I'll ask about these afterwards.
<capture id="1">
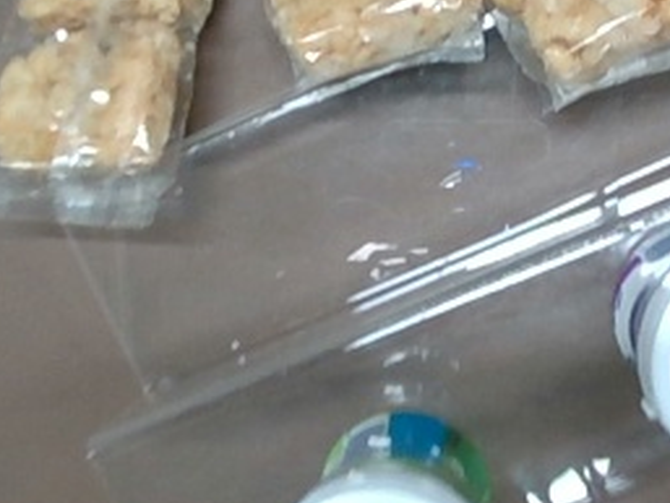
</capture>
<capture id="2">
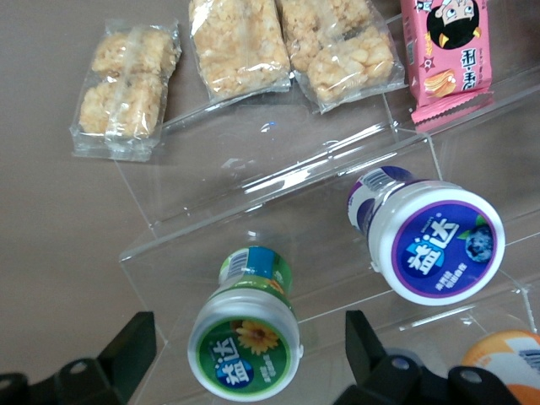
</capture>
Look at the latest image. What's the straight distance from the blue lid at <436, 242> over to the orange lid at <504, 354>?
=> Roughly 7.4cm
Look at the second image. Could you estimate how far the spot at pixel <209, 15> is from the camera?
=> Roughly 25.2cm
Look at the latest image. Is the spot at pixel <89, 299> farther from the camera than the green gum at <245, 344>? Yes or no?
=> Yes
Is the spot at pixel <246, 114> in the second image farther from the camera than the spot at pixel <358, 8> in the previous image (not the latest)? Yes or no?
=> No
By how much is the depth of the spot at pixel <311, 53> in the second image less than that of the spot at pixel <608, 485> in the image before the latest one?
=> 13.1cm
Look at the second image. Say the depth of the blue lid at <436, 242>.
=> Roughly 13.8cm
